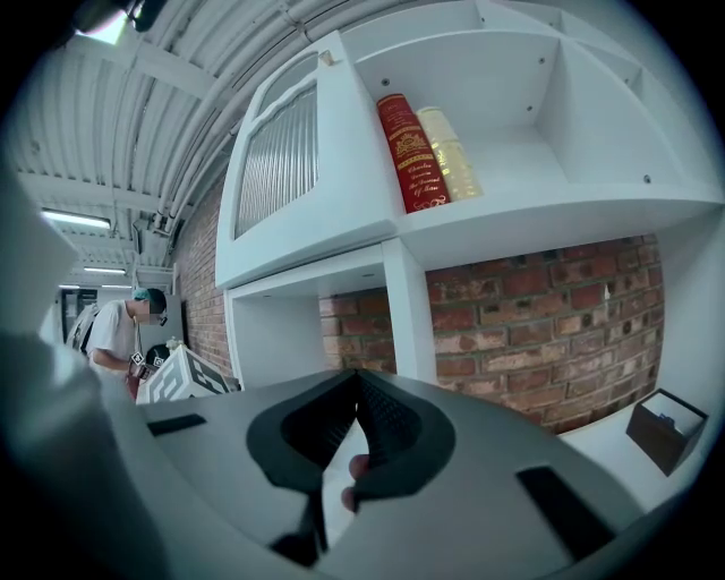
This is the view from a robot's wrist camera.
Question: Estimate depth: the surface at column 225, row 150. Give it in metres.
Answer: approx. 1.007 m

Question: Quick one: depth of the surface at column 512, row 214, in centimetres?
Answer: approx. 9.2 cm

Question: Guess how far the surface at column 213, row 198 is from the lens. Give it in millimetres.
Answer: approx. 1132 mm

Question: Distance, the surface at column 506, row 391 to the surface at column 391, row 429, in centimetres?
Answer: approx. 44.3 cm

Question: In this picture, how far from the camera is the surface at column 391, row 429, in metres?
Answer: approx. 0.066 m

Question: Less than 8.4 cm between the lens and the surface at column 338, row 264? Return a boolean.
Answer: false

